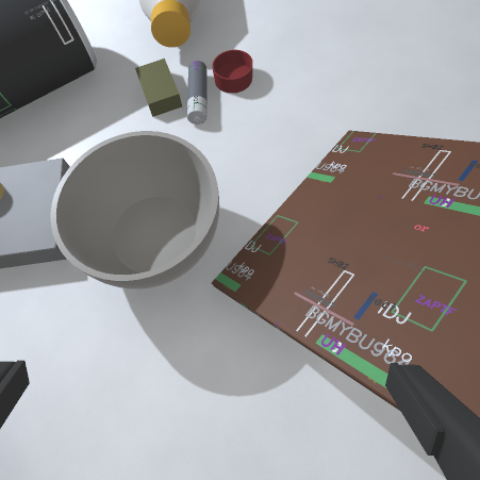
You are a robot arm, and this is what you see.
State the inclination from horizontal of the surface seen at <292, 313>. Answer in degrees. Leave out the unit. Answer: 30
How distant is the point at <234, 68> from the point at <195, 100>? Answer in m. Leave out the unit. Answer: 0.051
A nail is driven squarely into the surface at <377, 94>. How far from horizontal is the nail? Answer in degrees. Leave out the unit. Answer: 90
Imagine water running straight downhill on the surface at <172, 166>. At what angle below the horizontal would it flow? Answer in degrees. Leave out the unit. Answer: 71
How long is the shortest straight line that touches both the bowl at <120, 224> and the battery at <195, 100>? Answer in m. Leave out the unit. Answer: 0.053
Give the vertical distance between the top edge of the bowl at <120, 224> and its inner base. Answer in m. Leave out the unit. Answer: 0.043
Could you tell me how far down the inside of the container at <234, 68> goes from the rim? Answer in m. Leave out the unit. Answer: 0.010
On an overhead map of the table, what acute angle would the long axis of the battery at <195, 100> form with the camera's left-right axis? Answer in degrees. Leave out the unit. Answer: 88
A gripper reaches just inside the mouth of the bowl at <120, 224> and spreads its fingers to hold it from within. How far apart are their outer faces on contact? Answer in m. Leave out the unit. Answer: 0.084
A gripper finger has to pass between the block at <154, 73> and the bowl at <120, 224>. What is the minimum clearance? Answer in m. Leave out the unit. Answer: 0.061
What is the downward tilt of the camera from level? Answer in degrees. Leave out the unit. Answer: 66
